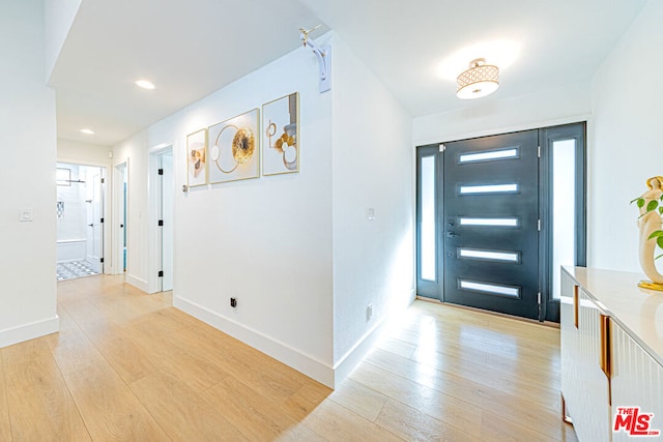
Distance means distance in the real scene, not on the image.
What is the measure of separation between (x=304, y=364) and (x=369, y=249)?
3.35ft

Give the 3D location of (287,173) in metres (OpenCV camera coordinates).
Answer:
(-0.34, -0.37, 1.91)

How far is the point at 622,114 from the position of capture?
5.83ft

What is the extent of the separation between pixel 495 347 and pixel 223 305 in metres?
2.53

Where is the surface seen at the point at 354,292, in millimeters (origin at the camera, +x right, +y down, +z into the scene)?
(182, 559, 1943)

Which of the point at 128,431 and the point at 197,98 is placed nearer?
the point at 128,431

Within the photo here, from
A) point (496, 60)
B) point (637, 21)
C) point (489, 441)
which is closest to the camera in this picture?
point (489, 441)

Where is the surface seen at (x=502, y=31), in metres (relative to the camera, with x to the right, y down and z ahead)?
(1.16, -1.29, 1.69)

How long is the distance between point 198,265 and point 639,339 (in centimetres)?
309

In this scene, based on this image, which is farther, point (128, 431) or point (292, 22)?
point (292, 22)

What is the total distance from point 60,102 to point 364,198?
3.63 meters

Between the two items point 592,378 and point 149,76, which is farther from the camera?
point 149,76

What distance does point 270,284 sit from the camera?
2.04 m

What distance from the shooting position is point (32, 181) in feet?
7.84

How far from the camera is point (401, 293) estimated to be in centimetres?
286

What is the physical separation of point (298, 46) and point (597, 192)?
111 inches

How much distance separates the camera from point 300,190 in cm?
184

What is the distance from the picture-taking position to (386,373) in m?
1.83

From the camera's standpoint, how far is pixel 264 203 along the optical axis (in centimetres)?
207

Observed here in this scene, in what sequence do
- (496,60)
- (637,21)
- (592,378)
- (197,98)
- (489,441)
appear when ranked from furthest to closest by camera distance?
(197,98) > (496,60) > (637,21) > (489,441) > (592,378)

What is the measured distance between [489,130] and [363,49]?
1.80 meters

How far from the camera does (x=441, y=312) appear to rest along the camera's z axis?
2.92 meters

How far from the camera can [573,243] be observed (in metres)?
2.46
